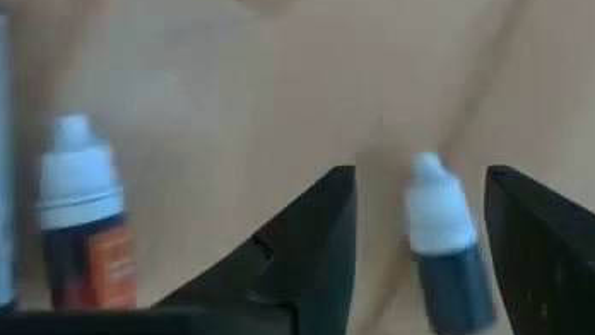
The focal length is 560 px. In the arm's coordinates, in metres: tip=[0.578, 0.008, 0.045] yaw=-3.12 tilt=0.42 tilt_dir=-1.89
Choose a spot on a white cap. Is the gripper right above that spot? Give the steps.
White cap: at (441, 231)
Where the gripper would land: (393, 176)
Offset right in the picture ≈ 0.009 m
Offset up in the picture ≈ -0.012 m
Picture right, in the arm's axes = (cos(yaw), sin(yaw)) = (cos(-3.12), sin(-3.12)) = (-1.000, -0.022)
Picture up, in the arm's axes = (-sin(yaw), cos(yaw)) = (0.022, -1.000)
Move = offset right × picture right + offset up × picture up = 0.009 × (-1.000, -0.022) + (-0.012) × (0.022, -1.000) = (-0.009, 0.012) m
Goal = tip + move = (0.578, 0.008) + (-0.009, 0.012) = (0.569, 0.020) m
Distance to move = √((-0.009)² + 0.012²) = 0.015 m
Lined up (within 0.02 m)? 0.015 < 0.02, so yes
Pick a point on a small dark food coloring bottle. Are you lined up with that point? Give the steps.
Small dark food coloring bottle: at (81, 205)
Where the gripper would land: (393, 176)
Offset right in the picture ≈ -0.076 m
Offset up in the picture ≈ -0.005 m
Picture right, in the arm's axes = (cos(yaw), sin(yaw)) = (cos(-3.12), sin(-3.12)) = (-1.000, -0.022)
Picture up, in the arm's axes = (-sin(yaw), cos(yaw)) = (0.022, -1.000)
Move = offset right × picture right + offset up × picture up = -0.076 × (-1.000, -0.022) + (-0.005) × (0.022, -1.000) = (0.076, 0.007) m
Goal = tip + move = (0.578, 0.008) + (0.076, 0.007) = (0.654, 0.015) m
Distance to move = √(0.076² + 0.007²) = 0.076 m
Lined up (within 0.02 m)? 0.076 ≥ 0.02, so no
